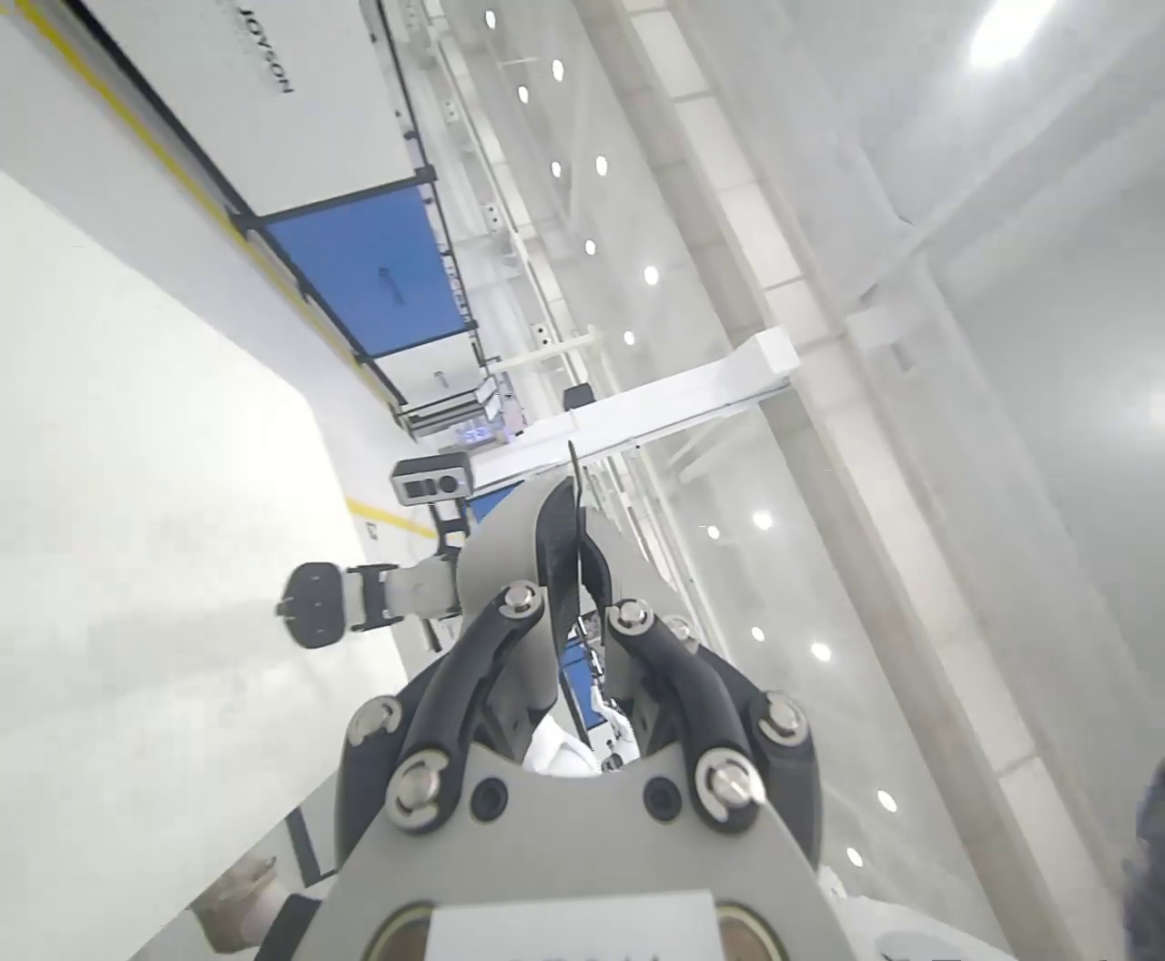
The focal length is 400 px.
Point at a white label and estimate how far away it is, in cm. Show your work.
Location: (653, 925)
Edge pixels: (430, 925), (716, 925)
Size in pixels = 716 − 430 = 286 px
Physical size ≈ 3.2 cm
Depth = focal length × physical size / size in pixels = 400 × 3.2 / 286 = 4.5 cm
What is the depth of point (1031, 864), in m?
2.70
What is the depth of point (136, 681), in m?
0.29
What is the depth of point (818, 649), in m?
3.85
